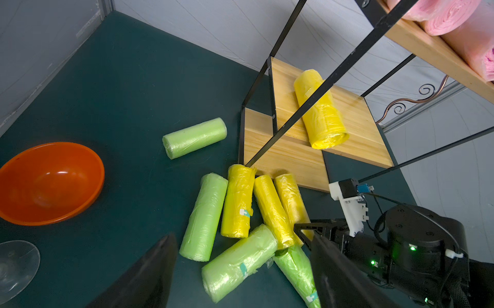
Does the orange bowl at (52, 179) appear somewhere other than left of the photo's centre?
Answer: no
Seen from the camera, in which direction would pushing the outermost yellow roll at (323, 121) sideways never bring it nearer to the light green roll at (189, 139): right or left?
Answer: right
If a tool sits on the right side of the light green roll at (189, 139) in the camera's view and pushes it sideways, will the light green roll at (189, 139) move away from the gripper?
Answer: yes
Which direction, right or left, would the outermost yellow roll at (323, 121) travel in this view if relocated farther from the gripper on the same side?
Answer: right
